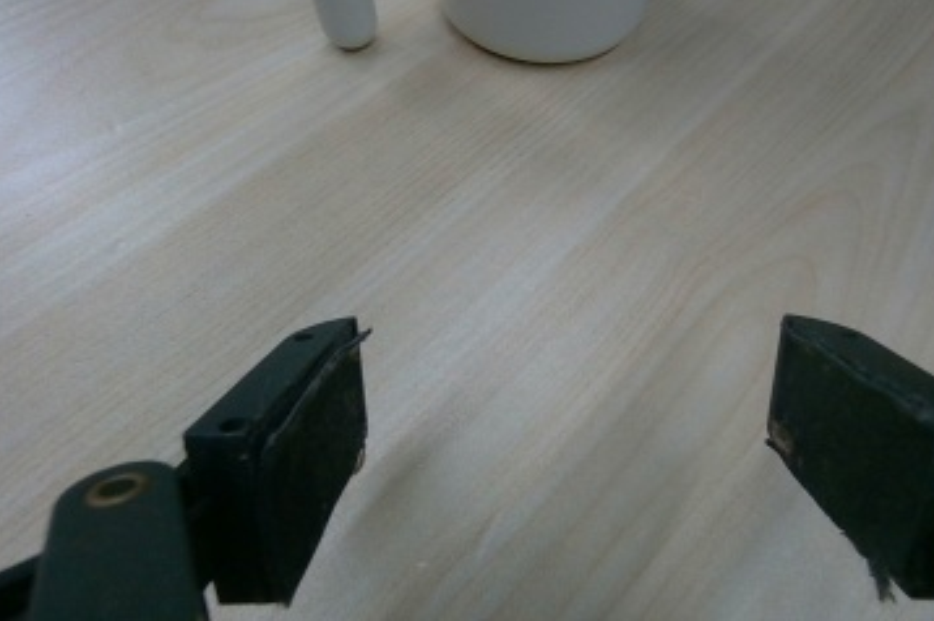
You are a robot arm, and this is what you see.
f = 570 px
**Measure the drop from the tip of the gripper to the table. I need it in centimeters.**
The tips are 1.9 cm up.

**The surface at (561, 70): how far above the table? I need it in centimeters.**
It's 0.0 cm up.

